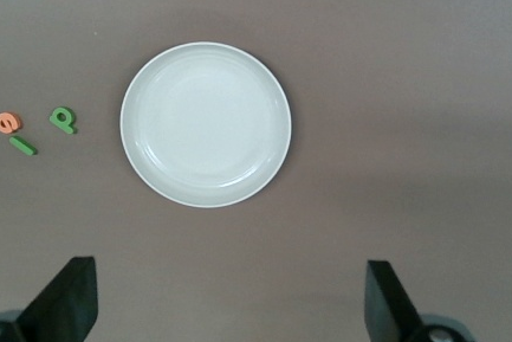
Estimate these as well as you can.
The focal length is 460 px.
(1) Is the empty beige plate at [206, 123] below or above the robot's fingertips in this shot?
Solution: In the shot, the empty beige plate at [206, 123] is above the robot's fingertips.
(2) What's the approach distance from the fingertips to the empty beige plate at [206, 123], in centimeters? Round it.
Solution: Roughly 39 cm.
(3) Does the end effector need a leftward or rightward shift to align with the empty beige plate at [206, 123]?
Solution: Looks like left.
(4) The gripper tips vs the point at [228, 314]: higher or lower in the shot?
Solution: In the shot, the gripper tips appear higher than the point at [228, 314].
